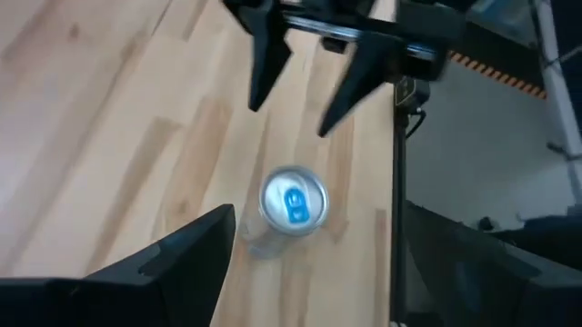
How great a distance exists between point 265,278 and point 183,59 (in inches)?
11.69

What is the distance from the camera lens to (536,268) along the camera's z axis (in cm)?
6.2

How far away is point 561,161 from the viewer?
188.7 centimetres

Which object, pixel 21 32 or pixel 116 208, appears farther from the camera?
pixel 21 32

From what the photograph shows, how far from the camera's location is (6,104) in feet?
1.01

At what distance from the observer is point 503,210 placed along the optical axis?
5.221 ft

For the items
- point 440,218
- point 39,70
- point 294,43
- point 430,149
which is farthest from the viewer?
point 430,149

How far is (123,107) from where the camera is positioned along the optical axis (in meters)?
0.34

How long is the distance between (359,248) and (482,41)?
2.40 m

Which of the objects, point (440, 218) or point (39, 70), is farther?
point (39, 70)

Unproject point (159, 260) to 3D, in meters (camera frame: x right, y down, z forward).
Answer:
(-0.029, 0.021, 0.064)

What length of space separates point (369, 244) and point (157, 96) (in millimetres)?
318

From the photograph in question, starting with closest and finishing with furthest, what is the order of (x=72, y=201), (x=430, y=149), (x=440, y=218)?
(x=440, y=218) → (x=72, y=201) → (x=430, y=149)

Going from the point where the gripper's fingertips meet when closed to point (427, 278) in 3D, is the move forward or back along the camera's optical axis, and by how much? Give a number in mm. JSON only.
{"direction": "back", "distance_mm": 18}

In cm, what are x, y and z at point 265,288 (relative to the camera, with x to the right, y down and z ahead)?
(-2.9, 13.0, 31.2)

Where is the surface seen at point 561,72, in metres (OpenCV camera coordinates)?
(1.914, -0.674, 2.083)

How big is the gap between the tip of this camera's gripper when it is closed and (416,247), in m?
0.03

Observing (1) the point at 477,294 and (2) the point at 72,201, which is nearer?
(1) the point at 477,294

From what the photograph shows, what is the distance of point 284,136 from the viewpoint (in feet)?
1.27

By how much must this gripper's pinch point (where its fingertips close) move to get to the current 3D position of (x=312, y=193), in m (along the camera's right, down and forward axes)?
(0.004, 0.001, 0.109)

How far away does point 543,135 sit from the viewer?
1933 millimetres

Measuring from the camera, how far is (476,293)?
70 millimetres

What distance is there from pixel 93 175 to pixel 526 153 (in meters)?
2.25

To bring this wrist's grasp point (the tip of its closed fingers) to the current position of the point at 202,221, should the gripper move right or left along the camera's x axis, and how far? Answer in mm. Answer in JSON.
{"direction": "left", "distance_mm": 38}

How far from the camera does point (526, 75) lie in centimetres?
210.9

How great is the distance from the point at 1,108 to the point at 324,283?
0.39 meters

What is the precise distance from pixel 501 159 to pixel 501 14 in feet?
4.02
